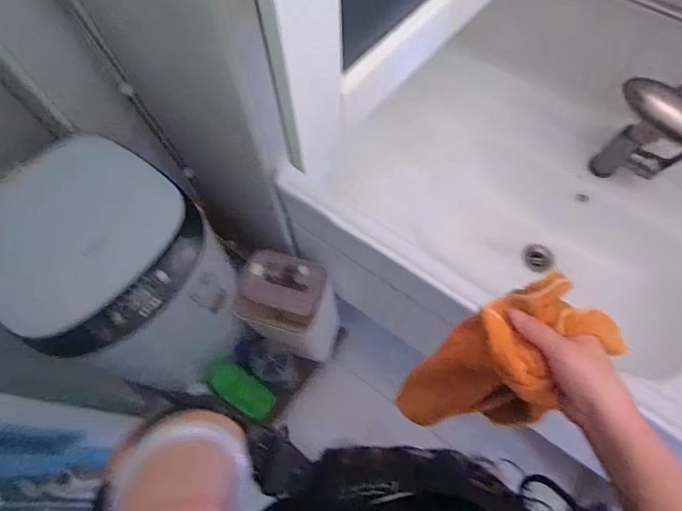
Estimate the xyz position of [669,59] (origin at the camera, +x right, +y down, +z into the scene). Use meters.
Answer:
(0.554, -0.332, 0.702)

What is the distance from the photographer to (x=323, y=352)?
1.248 metres

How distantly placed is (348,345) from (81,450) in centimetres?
79.4

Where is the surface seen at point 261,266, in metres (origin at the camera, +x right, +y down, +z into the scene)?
(-0.194, 0.027, 1.011)

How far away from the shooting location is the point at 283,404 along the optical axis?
3.943ft

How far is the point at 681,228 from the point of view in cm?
78.1

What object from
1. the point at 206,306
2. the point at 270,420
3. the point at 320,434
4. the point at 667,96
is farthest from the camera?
the point at 320,434

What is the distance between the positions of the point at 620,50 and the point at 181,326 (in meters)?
0.978

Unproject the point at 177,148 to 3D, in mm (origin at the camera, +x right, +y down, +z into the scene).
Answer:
(-382, -249, 968)

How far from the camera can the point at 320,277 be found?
1.041m

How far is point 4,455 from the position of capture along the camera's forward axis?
61.5cm

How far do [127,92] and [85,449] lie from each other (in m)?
0.675

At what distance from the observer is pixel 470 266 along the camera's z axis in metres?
0.933

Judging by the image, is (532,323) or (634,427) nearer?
(634,427)

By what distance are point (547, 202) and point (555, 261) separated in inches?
4.90

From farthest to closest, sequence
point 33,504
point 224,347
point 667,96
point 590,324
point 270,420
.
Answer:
point 270,420, point 224,347, point 33,504, point 667,96, point 590,324

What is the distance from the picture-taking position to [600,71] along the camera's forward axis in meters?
0.764

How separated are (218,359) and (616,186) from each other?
0.963 metres

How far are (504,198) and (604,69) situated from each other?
288 millimetres

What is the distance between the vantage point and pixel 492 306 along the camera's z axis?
1.350 feet

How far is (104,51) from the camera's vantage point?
29.43 inches

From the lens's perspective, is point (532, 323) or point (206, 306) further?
point (206, 306)

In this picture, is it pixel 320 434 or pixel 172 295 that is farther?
pixel 320 434
